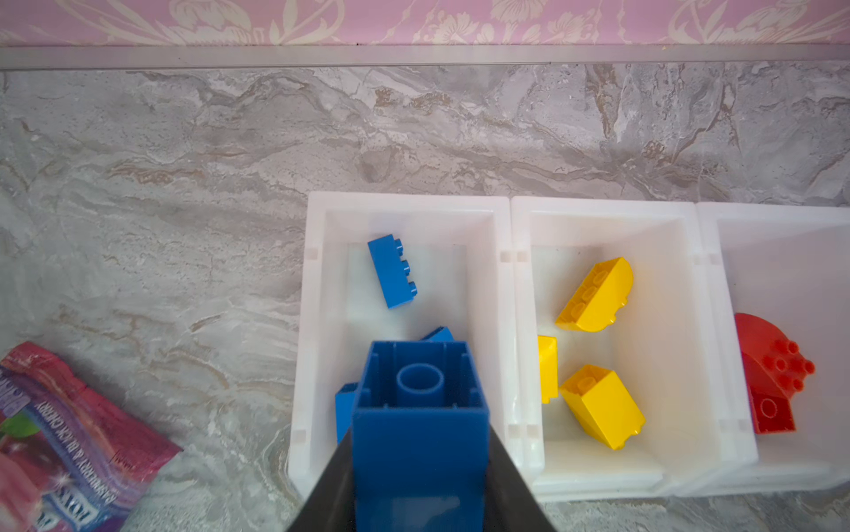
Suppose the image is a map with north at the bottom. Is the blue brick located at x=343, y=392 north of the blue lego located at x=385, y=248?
yes

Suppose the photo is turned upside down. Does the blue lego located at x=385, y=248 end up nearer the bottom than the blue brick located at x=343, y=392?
yes

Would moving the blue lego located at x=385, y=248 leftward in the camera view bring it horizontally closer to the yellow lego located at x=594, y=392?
no

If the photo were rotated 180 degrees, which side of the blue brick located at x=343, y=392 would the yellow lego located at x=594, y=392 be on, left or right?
left

